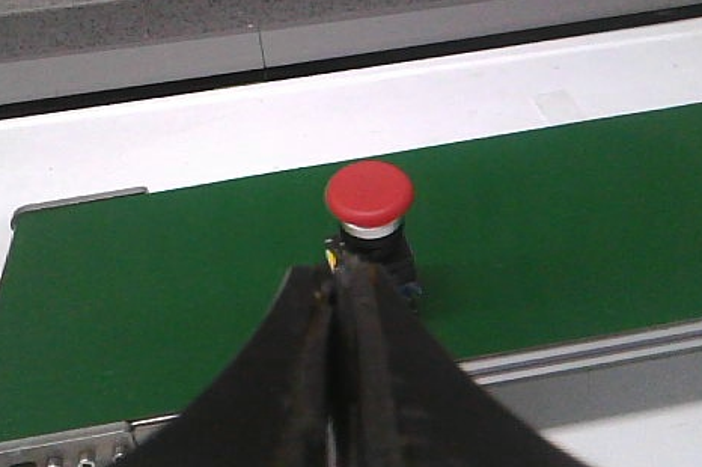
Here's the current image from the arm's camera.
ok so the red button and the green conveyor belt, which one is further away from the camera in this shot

the green conveyor belt

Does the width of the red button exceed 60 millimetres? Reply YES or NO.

NO

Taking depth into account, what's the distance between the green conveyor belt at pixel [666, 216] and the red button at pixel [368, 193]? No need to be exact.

175 millimetres

